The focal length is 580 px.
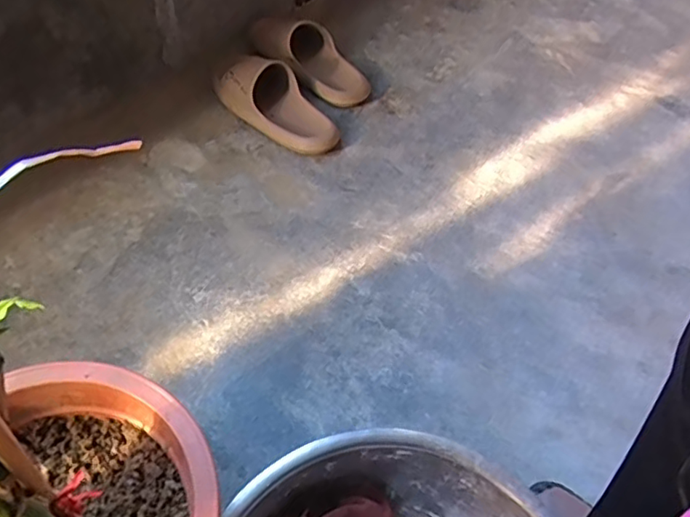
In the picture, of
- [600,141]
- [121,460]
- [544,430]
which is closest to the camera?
[121,460]

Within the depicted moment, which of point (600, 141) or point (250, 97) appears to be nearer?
point (250, 97)

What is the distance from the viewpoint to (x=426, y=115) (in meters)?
1.04

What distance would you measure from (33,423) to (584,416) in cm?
63.1

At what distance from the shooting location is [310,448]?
59.9 cm

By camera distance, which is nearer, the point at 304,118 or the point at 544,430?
the point at 544,430

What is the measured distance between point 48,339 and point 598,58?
1.14 metres

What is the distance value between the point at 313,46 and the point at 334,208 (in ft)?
1.08

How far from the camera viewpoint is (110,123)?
3.231 feet

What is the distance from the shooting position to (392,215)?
918 mm

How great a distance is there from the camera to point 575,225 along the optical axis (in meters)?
0.94

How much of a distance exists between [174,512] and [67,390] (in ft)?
0.49

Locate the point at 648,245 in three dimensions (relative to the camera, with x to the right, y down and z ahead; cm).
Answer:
(48.0, -2.1, 92.6)

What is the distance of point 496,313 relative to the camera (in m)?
0.82

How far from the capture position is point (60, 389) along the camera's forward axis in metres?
0.53

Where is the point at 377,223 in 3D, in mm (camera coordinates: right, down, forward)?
(51, -54, 904)

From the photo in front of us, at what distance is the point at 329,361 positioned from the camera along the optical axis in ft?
2.49

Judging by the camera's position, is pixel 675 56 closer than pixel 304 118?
No

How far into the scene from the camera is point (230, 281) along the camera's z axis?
0.82 m

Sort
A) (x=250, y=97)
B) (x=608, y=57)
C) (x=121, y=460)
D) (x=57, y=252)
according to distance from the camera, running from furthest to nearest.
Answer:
(x=608, y=57), (x=250, y=97), (x=57, y=252), (x=121, y=460)

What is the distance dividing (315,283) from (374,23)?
0.64m

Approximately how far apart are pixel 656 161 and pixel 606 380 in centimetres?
48.6

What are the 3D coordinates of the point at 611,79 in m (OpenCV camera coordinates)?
(0.536, -0.361, 1.176)
